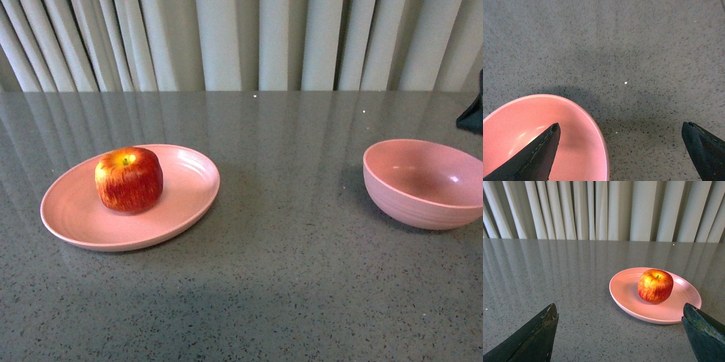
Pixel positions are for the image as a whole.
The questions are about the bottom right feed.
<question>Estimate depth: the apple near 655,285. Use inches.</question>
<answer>11.4in</answer>
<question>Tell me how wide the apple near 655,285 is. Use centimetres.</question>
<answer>6.7cm</answer>
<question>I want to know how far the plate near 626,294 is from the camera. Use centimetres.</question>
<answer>35.2cm</answer>
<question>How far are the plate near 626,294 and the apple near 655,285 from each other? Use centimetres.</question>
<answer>8.2cm</answer>
